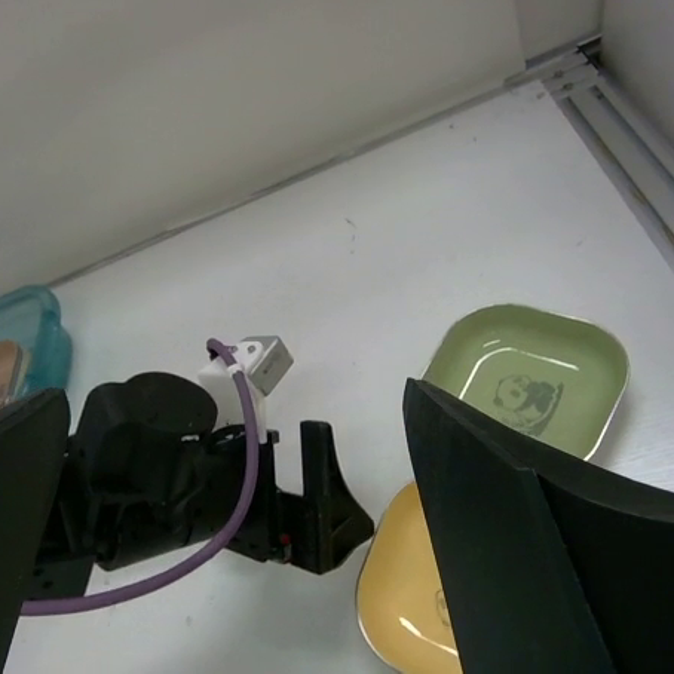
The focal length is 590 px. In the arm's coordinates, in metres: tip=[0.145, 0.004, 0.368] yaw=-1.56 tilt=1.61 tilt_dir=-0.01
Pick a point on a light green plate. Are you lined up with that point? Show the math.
Light green plate: at (547, 373)
Where the gripper would land, going straight down: (503, 672)
Offset right in the picture ≈ 0.094 m
Offset up in the picture ≈ 0.205 m
Picture right, in the arm's axes = (cos(yaw), sin(yaw)) = (cos(-1.56), sin(-1.56)) = (0.011, -1.000)
Picture up, in the arm's axes = (-sin(yaw), cos(yaw)) = (1.000, 0.011)
Move = offset right · picture right + offset up · picture up = 0.094 · (0.011, -1.000) + 0.205 · (1.000, 0.011) = (0.206, -0.092) m
Goal = tip + move = (0.145, 0.004) + (0.206, -0.092) = (0.351, -0.088) m
Distance to move = √(0.206² + (-0.092)²) = 0.226 m
Lined up (within 0.02 m)? 0.226 ≥ 0.02, so no
